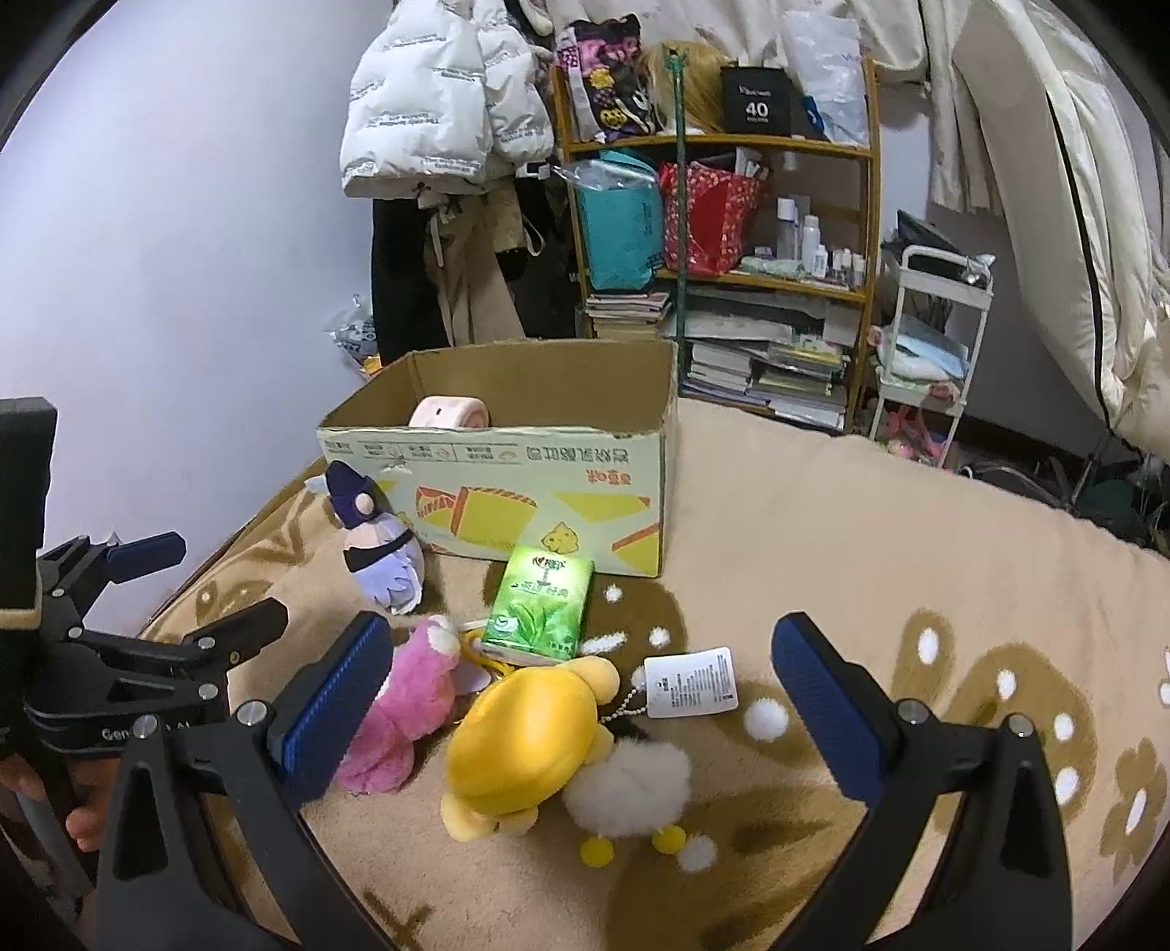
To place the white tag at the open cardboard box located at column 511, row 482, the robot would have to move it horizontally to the left in the image.
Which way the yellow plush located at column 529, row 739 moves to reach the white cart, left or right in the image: right.
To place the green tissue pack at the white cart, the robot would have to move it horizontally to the right in the image.
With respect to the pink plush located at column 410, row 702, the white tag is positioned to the right in the frame.
